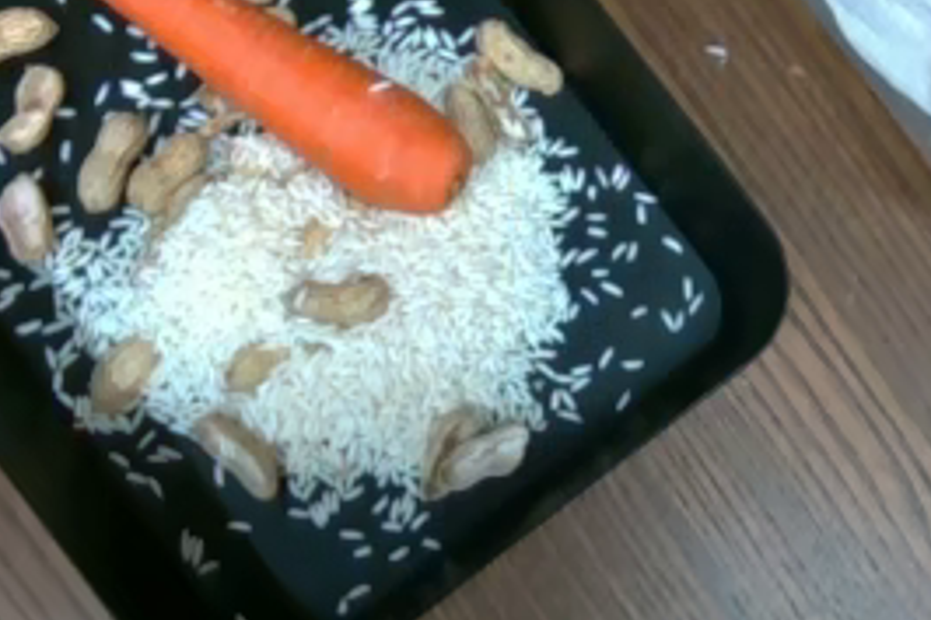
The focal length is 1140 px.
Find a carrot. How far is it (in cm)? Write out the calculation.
Location: (358, 127)
Edges: (214, 86), (265, 10)
Size in pixels = sqrt((265 - 214)^2 + (86 - 10)^2) = 92 px
Actual size ≈ 2.3 cm
Distance from the camera = focal length * actual size / size in pixels = 1140 * 2.3 / 92 = 28.5 cm
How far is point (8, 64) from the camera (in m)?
0.311
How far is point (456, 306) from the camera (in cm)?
31.1
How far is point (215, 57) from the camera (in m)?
0.289
